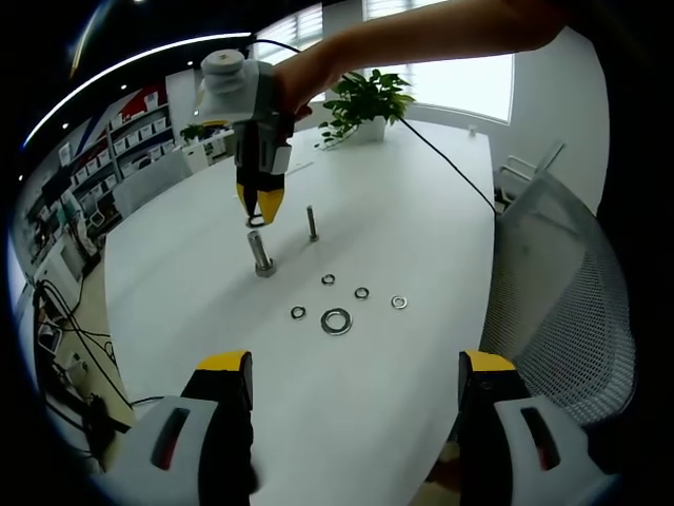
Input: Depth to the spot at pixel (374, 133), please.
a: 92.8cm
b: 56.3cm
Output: a
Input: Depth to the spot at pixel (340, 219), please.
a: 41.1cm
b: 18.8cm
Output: a
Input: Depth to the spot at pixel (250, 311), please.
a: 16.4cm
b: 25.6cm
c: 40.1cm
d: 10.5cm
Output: b
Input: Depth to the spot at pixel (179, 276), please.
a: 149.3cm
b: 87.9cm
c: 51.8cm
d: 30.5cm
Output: d
